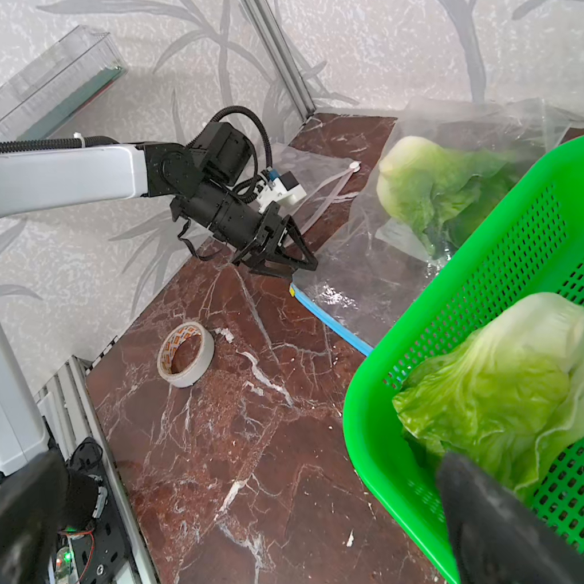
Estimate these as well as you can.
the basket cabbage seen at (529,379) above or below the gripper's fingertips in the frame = above
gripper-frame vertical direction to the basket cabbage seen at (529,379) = down
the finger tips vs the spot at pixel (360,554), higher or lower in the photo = higher
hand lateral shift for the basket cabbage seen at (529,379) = 19 cm to the right
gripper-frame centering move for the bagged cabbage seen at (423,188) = 20 cm to the right / 5 cm down
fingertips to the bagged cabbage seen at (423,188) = 42 cm
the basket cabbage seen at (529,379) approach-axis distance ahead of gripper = 14 cm
